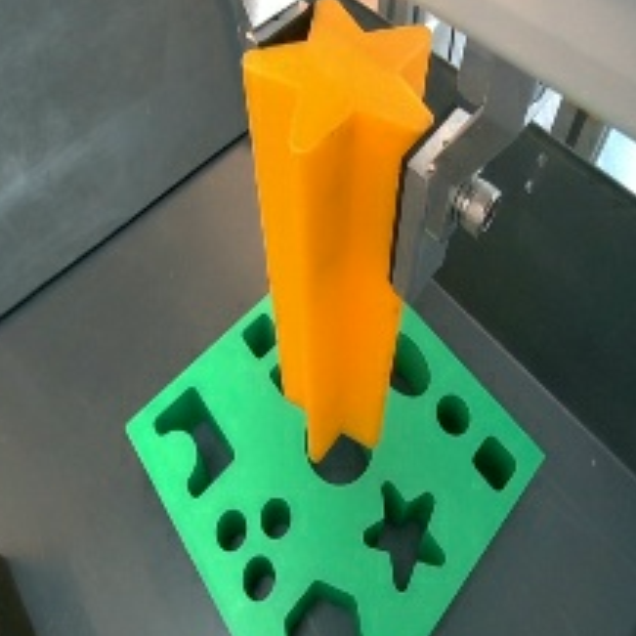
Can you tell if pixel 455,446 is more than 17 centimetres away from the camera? yes
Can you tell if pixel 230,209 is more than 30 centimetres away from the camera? yes
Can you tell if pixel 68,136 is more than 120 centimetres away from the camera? no
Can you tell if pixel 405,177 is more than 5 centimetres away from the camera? yes
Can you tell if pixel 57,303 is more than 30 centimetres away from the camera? yes
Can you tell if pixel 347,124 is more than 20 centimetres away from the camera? no
